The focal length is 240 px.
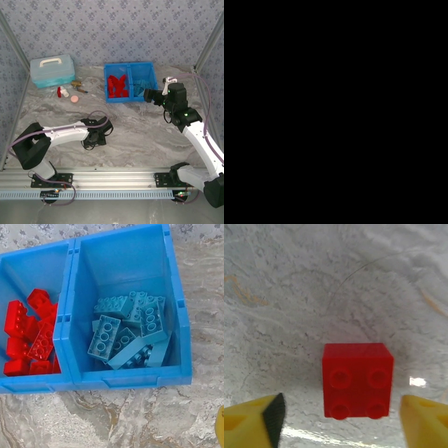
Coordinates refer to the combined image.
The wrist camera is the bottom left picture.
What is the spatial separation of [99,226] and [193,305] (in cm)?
25.6

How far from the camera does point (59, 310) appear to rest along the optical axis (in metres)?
0.323

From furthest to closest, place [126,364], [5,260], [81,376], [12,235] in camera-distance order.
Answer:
[12,235], [5,260], [126,364], [81,376]

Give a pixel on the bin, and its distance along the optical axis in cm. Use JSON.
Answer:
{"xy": [81, 379], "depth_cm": 32.3}

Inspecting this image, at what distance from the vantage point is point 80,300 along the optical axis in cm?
35.5

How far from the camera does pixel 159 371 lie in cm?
30.9

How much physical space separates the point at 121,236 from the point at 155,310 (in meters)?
0.135

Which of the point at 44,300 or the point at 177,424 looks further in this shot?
the point at 44,300

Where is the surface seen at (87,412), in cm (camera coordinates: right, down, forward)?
(-3.6, 11.2, 35.8)

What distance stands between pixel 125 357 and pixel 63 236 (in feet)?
1.085

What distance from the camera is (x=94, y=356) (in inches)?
13.76

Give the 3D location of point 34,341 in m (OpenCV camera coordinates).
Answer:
(-0.143, 0.010, 0.437)

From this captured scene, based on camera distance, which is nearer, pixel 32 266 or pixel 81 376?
pixel 81 376

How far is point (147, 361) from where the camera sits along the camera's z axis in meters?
0.345

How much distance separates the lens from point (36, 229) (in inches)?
20.06

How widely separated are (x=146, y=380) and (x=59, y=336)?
0.126 metres

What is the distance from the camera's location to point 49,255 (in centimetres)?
42.0

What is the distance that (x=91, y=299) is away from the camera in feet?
1.357
